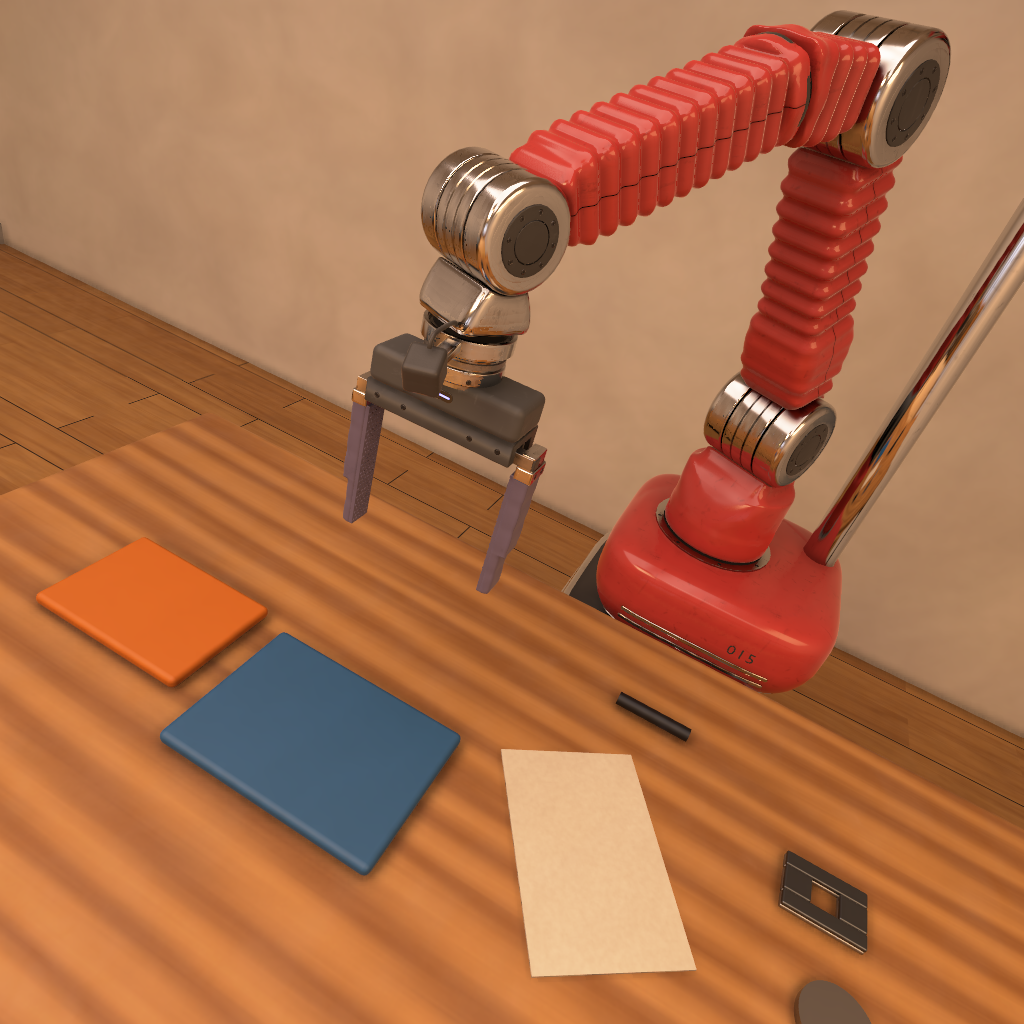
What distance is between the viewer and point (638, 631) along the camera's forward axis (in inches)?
34.92

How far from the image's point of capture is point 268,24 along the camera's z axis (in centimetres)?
219.8

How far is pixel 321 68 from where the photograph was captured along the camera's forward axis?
2186 mm

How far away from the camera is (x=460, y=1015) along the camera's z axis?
0.49m

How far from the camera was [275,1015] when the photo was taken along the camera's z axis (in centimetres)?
46.7

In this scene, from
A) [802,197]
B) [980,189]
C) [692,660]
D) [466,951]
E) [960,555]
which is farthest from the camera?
[960,555]

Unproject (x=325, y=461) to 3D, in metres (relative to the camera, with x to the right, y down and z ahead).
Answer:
(-0.650, -0.176, 2.411)

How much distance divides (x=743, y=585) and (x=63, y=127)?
10.483ft

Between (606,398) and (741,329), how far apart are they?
1.534 ft

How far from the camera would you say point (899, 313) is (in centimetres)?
181.1

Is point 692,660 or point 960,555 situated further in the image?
point 960,555

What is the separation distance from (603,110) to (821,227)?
0.31m

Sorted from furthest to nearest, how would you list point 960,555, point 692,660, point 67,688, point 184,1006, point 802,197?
point 960,555 > point 692,660 > point 802,197 > point 67,688 > point 184,1006

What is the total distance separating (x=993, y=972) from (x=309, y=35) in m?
2.67

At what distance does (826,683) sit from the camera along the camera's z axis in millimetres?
2127

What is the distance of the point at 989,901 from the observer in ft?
2.25

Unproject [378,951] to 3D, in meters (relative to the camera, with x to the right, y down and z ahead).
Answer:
(-0.099, 0.326, 0.514)

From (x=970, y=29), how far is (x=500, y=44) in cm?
114.9

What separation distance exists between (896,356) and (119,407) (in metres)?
2.42

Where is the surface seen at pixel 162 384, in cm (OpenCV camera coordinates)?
(-128.7, -46.9, 254.6)

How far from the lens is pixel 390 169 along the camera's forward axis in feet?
7.33

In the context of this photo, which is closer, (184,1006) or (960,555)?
(184,1006)
